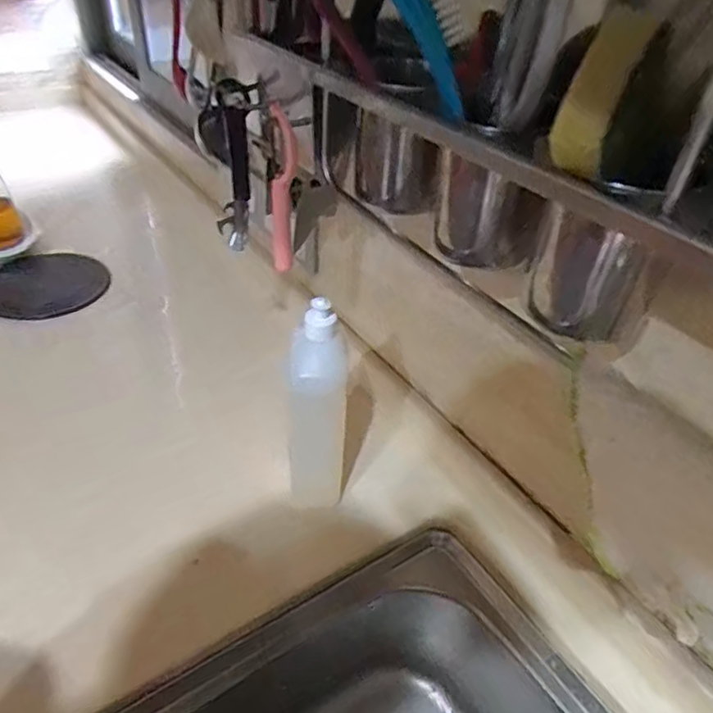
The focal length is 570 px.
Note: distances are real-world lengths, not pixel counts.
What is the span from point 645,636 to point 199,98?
0.82 meters

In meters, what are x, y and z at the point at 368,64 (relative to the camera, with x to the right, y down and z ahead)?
(0.011, -0.261, 0.511)

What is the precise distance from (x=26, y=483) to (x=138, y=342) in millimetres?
412

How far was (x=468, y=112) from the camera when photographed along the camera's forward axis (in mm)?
382

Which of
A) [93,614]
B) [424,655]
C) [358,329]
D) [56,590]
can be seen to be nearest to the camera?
[93,614]

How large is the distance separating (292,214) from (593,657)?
1.668ft

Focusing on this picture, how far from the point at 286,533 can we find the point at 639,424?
416 millimetres

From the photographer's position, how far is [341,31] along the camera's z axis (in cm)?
45.2

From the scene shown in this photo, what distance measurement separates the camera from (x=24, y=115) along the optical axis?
1.47 meters

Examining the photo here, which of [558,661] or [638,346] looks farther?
[558,661]

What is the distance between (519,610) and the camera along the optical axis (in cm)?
57.1

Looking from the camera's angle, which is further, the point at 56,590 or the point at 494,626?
the point at 56,590

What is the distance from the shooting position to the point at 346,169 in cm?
56.8

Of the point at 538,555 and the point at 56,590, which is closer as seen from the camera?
the point at 538,555

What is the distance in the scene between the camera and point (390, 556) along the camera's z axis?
0.61 m

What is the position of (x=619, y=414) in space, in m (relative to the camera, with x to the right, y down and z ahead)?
(0.153, 0.034, 0.332)

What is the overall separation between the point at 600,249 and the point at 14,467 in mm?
1253

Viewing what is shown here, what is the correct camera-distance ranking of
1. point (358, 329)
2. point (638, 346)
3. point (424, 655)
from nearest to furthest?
point (638, 346) < point (424, 655) < point (358, 329)

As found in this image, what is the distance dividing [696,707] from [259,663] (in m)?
0.38

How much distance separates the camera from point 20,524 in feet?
3.84

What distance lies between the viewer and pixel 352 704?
2.139 ft

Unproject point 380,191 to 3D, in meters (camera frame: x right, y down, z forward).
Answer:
(0.021, -0.146, 0.505)

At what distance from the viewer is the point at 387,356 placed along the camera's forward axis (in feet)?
2.44
